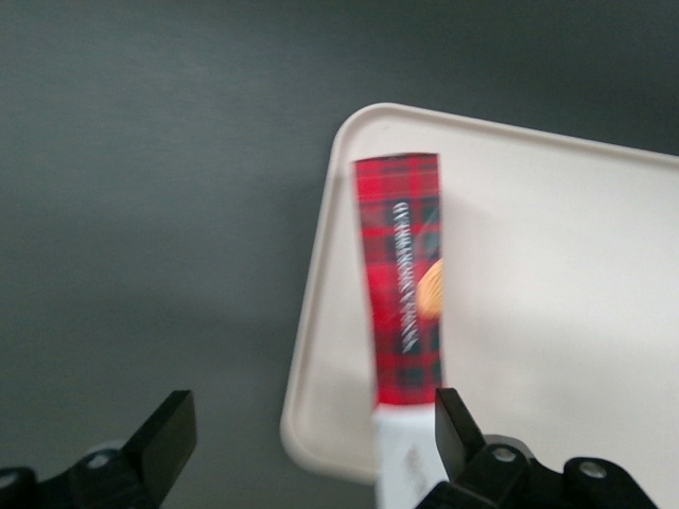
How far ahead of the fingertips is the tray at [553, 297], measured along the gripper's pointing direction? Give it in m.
Approximately 0.127 metres.
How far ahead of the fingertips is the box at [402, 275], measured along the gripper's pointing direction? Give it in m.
Approximately 0.040 metres.
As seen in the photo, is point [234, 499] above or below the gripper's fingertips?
Below.
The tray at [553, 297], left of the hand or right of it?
Right.
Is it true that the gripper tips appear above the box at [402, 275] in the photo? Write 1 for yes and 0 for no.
0.
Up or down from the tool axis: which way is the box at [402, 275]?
Up.
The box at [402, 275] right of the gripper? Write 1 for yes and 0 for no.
1
